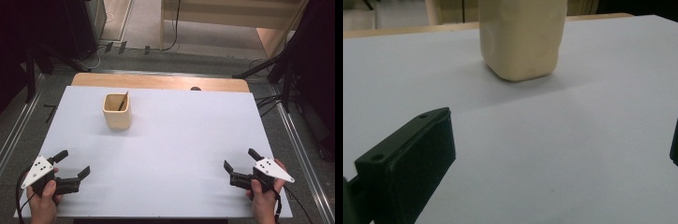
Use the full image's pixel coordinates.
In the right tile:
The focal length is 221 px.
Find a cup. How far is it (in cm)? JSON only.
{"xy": [522, 33], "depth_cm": 23.0}
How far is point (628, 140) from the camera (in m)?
0.213
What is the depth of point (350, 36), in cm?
37.2
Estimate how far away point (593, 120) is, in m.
0.233
